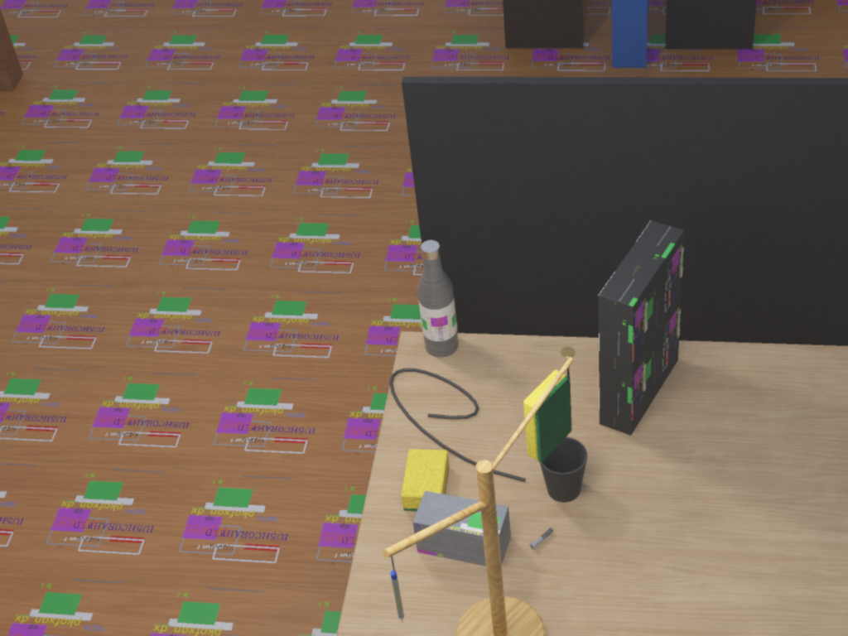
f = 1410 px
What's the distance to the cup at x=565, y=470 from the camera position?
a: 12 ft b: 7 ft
b
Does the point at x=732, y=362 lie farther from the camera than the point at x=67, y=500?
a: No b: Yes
a
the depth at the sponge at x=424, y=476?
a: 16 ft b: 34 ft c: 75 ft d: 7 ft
d
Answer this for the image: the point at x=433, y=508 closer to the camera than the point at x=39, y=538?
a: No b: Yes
b
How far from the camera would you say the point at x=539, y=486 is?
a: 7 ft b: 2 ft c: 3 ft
a
